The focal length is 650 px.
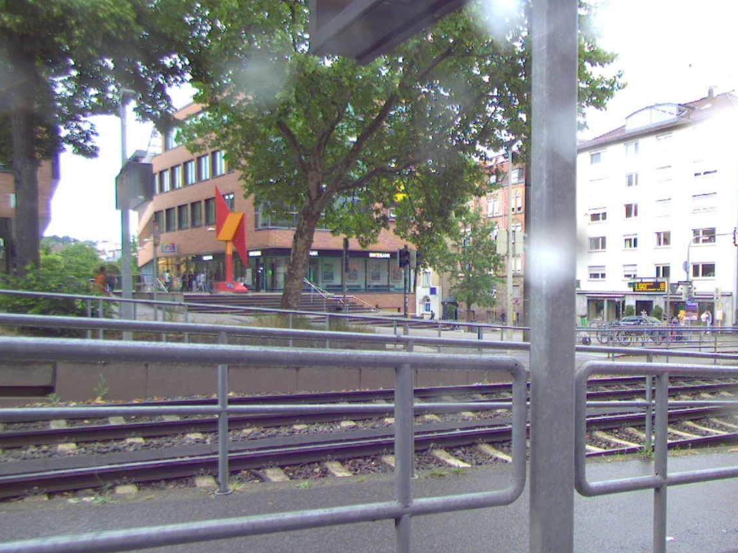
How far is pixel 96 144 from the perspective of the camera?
18744 mm

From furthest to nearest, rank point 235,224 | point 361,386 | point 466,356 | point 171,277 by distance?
1. point 171,277
2. point 235,224
3. point 361,386
4. point 466,356

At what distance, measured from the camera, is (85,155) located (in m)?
19.1

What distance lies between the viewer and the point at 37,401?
9392 millimetres

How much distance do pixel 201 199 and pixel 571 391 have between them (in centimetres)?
4376

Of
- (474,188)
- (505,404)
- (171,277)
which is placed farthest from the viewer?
(171,277)

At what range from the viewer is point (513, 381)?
39.8 ft

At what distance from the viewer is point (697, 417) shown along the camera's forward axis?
9550 mm

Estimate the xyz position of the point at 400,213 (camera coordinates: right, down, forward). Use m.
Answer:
(1.35, -2.47, 27.01)

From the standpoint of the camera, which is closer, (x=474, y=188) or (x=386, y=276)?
(x=474, y=188)

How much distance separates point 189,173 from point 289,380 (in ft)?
147

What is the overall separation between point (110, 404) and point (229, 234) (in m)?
29.3

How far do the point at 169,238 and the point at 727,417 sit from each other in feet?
166

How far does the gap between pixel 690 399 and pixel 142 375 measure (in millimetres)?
9037

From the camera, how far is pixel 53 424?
8.19m

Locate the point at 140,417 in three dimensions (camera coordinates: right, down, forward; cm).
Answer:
(-300, 179, 886)

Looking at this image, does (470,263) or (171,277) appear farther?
(171,277)

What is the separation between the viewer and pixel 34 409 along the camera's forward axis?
861 centimetres

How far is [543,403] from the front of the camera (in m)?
10.2

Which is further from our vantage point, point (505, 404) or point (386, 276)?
point (386, 276)

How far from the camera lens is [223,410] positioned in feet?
31.0

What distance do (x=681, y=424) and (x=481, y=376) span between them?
169 inches

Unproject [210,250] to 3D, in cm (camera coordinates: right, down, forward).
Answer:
(-1222, -189, 5262)
